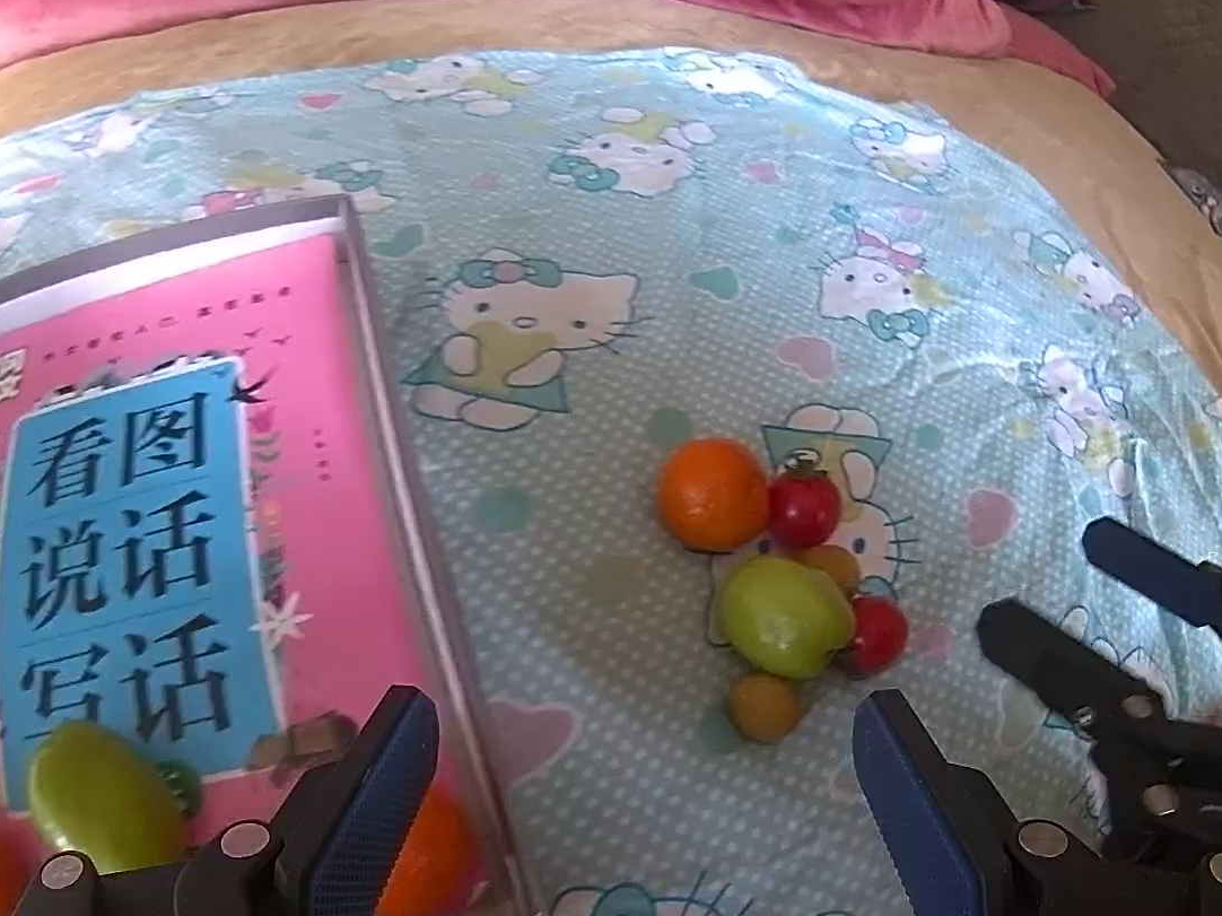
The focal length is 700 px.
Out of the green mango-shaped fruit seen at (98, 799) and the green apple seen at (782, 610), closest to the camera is the green mango-shaped fruit.
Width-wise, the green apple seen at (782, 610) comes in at 42 mm.
